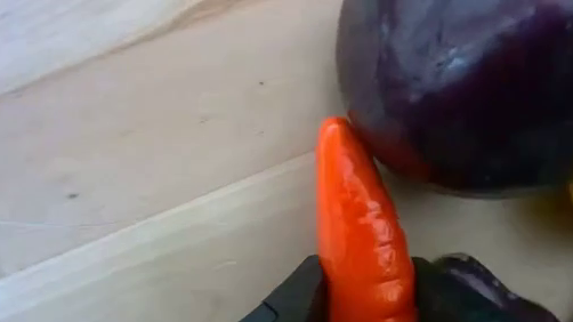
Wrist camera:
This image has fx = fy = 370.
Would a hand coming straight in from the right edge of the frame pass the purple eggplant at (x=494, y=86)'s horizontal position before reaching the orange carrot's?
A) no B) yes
B)
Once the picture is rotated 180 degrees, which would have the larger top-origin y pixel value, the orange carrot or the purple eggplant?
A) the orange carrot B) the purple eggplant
B)
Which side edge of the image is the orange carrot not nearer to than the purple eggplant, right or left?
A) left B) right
B)
